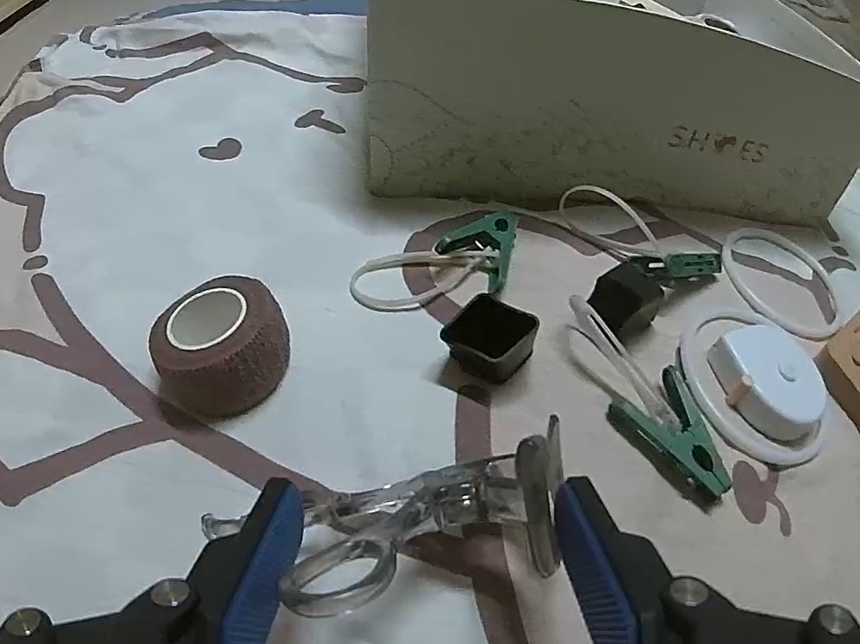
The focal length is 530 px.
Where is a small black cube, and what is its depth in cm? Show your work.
Pixel: (489, 337)
Edges: (464, 306), (521, 364)
Apparent size = √((521 − 464)² + (364 − 306)²) = 81 px
Real size ≈ 2.8 cm
Distance from the camera = focal length × real size / apparent size = 530 × 2.8 / 81 = 18.3 cm
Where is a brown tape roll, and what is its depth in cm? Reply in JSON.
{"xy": [221, 345], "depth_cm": 15.5}
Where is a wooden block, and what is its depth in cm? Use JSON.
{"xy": [857, 361], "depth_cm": 18.6}
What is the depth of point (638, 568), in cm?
8.2
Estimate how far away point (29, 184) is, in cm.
22.6
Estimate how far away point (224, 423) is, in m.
0.165
